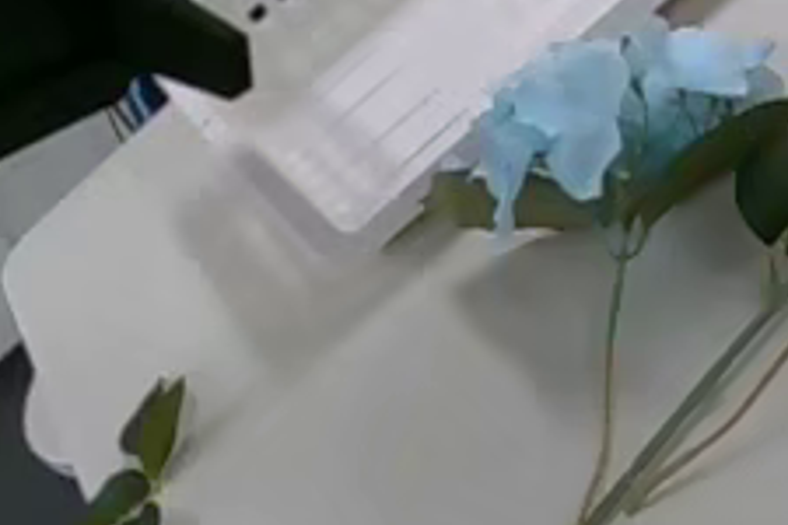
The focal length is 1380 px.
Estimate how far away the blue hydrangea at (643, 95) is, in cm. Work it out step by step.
Physical size ≈ 14.7 cm
Edge pixels: (472, 165), (764, 46)
Size in the image = √((764 - 472)² + (165 - 46)²) = 315 px
Distance from the camera = focal length × physical size / size in the image = 1380 × 14.7 / 315 = 64.4 cm
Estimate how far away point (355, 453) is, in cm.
71.8
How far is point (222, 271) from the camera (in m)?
0.926
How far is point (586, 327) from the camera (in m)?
0.675
